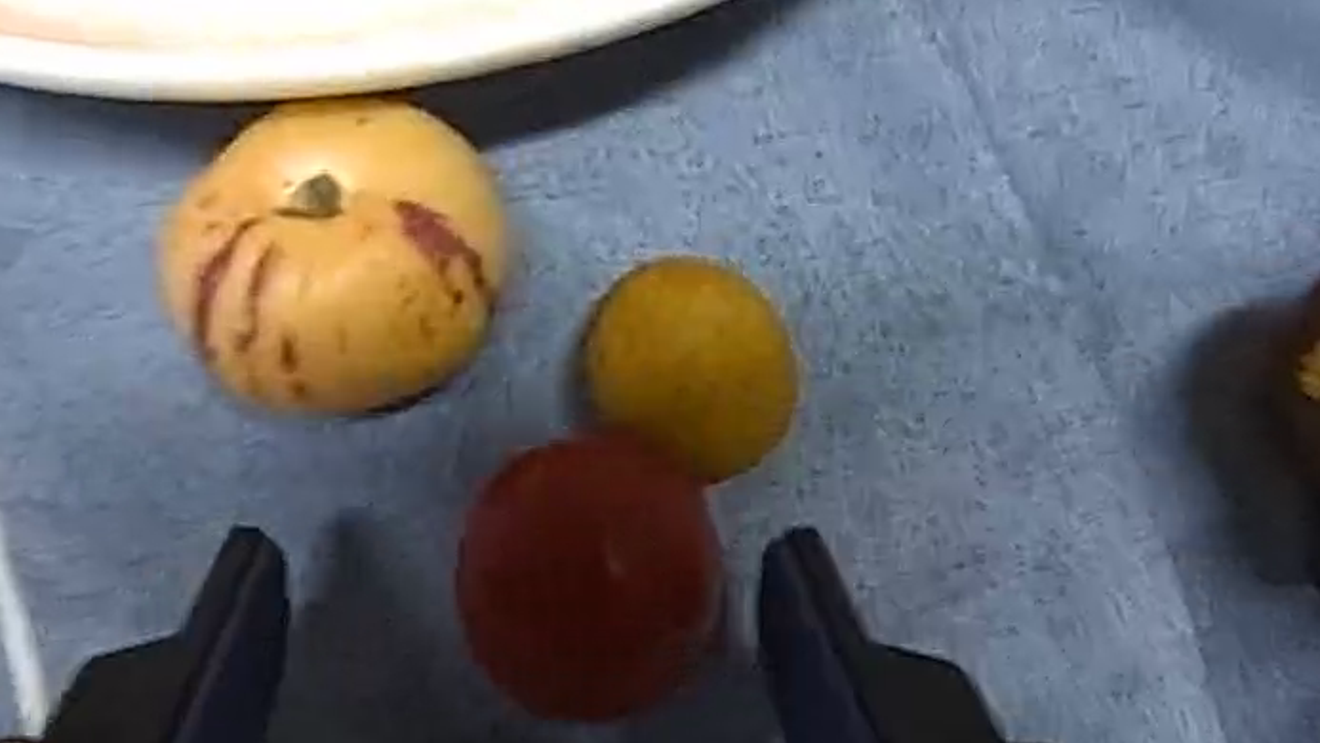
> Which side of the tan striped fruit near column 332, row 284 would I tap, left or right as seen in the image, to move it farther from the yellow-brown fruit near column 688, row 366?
right
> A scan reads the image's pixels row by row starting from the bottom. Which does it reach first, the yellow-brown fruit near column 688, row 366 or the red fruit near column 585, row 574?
the red fruit
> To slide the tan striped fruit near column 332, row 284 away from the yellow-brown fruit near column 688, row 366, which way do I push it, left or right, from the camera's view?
left
